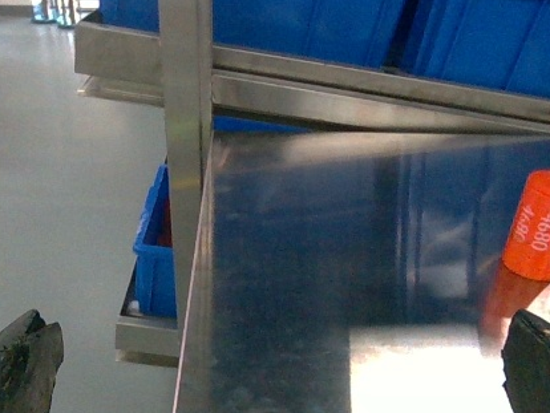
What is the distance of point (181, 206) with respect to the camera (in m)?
0.812

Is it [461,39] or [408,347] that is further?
[461,39]

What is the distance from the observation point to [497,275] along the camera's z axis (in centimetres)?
48.1

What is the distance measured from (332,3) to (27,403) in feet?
2.647

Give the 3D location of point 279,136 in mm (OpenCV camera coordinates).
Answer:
(5, -97, 739)

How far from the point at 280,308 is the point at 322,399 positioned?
9.2 centimetres

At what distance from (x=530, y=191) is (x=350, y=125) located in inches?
13.99

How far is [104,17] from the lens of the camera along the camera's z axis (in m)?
0.782

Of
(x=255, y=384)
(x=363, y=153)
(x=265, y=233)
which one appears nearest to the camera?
(x=255, y=384)

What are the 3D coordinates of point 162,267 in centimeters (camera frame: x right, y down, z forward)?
(-21.3, 11.6, 99.8)

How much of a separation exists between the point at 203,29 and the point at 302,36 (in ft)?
0.671

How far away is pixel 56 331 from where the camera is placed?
0.100m

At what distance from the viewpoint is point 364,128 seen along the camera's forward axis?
779 mm

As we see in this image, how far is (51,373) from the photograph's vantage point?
0.098 m

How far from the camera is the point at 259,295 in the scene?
1.441 ft

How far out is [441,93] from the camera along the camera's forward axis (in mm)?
795

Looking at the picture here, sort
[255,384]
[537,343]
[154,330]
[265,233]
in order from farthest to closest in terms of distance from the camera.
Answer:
[154,330], [265,233], [255,384], [537,343]

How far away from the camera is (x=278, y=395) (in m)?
0.350

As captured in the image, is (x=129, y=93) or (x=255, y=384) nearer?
(x=255, y=384)

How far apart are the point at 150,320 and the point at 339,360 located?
71.0 centimetres

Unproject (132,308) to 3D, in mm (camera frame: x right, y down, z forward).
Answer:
(-286, 205, 1047)

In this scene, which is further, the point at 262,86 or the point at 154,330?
the point at 154,330
